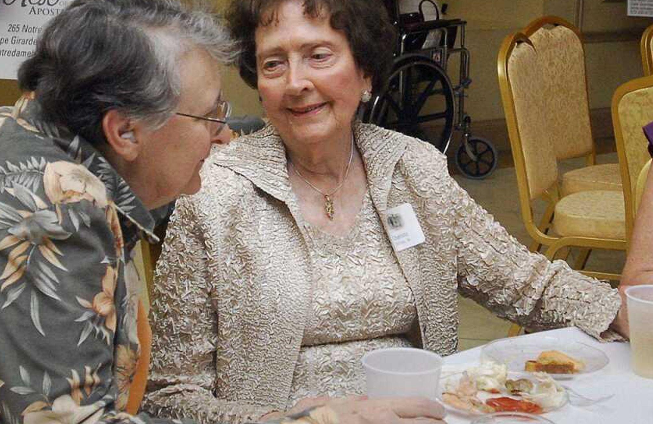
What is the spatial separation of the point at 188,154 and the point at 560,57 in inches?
117

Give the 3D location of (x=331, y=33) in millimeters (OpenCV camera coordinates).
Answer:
(8, -301, 2112)

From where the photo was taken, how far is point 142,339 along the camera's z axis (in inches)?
61.6

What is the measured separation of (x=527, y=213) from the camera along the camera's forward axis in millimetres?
3798

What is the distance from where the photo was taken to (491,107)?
7816mm

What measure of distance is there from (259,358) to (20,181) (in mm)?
772

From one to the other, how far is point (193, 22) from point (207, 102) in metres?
0.10

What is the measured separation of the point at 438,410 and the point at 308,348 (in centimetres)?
67

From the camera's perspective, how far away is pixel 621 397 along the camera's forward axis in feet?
5.33

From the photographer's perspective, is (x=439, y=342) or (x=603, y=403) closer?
(x=603, y=403)

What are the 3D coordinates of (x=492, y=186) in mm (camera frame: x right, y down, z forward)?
(916, -143, 6893)

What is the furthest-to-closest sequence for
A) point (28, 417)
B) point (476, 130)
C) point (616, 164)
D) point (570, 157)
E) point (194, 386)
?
point (476, 130)
point (616, 164)
point (570, 157)
point (194, 386)
point (28, 417)

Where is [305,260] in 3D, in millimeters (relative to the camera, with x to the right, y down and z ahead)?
(-35, 79, 2066)

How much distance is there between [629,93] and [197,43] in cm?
224

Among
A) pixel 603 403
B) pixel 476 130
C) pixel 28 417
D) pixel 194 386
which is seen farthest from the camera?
pixel 476 130

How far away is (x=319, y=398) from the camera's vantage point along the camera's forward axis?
61.4 inches

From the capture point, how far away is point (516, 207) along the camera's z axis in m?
6.34

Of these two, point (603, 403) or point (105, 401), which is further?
point (603, 403)

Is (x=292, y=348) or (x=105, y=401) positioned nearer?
(x=105, y=401)

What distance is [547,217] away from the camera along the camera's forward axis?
13.4 feet

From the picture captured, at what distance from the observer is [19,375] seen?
127cm

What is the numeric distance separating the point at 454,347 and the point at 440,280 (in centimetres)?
13

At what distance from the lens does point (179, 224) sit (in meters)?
2.01
